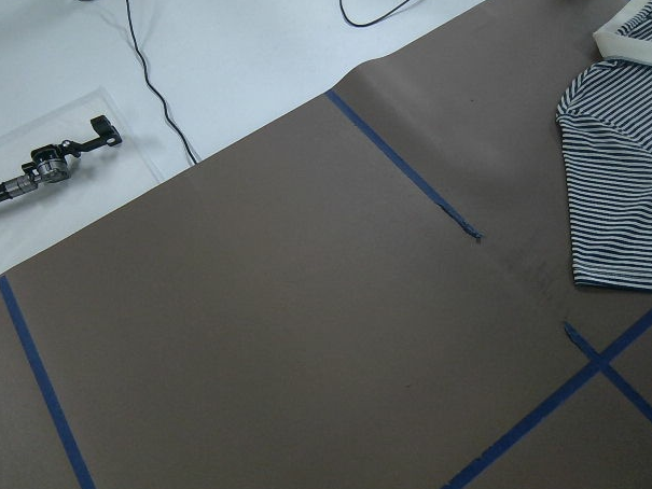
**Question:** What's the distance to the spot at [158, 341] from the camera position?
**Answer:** About 45.9 cm.

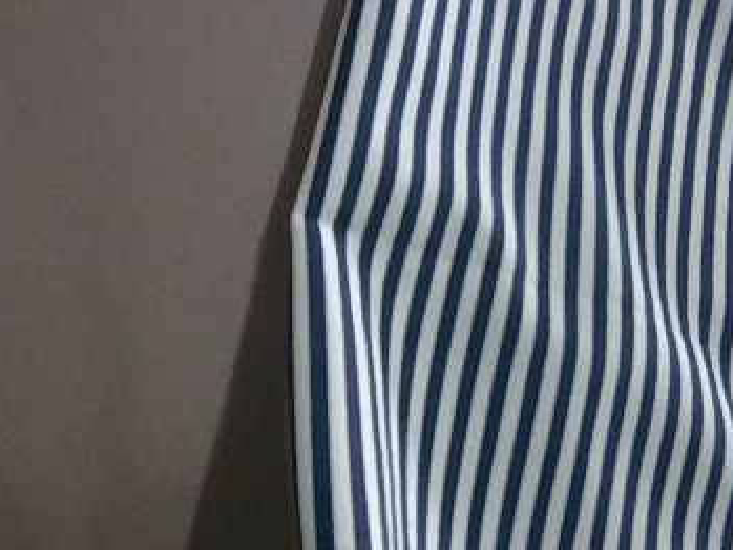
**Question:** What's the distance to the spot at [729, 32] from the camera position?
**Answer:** About 25.1 cm.

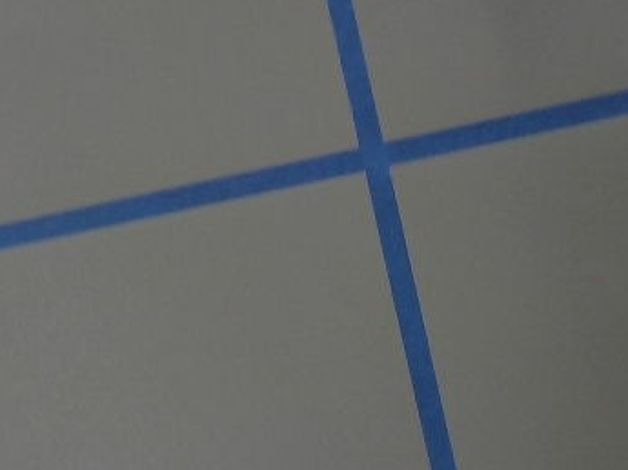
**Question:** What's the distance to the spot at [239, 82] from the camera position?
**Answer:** About 34.1 cm.

